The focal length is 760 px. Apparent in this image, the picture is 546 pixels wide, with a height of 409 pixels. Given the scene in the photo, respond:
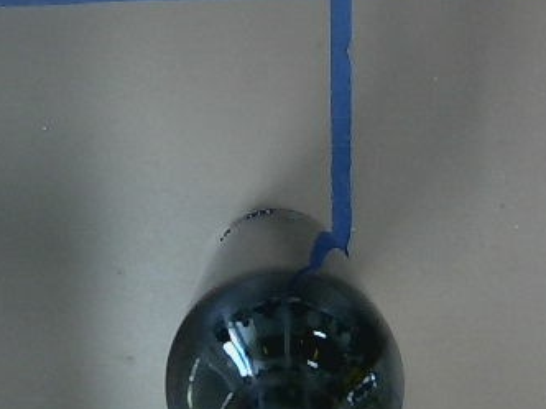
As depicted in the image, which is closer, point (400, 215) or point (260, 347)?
point (260, 347)

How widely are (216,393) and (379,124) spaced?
0.194m

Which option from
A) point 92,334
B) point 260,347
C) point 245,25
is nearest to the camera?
point 260,347

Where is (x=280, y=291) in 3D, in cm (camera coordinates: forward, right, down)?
(22.2, 0.2, 2.6)

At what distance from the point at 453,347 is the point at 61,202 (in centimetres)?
20.9

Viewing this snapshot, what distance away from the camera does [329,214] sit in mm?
373

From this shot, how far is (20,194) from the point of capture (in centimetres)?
37.1

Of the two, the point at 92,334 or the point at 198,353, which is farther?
the point at 92,334

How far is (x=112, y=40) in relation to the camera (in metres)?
0.360

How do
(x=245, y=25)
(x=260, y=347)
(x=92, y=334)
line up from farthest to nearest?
(x=92, y=334)
(x=245, y=25)
(x=260, y=347)

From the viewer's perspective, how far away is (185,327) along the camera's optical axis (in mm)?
228

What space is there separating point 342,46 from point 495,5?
0.074m

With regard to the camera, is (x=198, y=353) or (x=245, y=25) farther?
(x=245, y=25)

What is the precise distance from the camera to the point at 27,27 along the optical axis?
35.8cm

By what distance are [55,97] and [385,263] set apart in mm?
180

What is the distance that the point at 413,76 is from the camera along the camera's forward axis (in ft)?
1.192

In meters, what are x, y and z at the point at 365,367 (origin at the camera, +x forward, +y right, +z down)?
(0.214, 0.026, 0.046)

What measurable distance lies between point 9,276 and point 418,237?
0.204 m

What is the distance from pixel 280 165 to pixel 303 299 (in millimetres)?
158

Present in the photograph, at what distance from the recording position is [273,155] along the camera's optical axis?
1.209 feet

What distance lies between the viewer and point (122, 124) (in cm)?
36.6

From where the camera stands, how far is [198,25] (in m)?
0.359

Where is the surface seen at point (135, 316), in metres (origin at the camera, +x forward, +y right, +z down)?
(0.381, -0.069, 0.056)
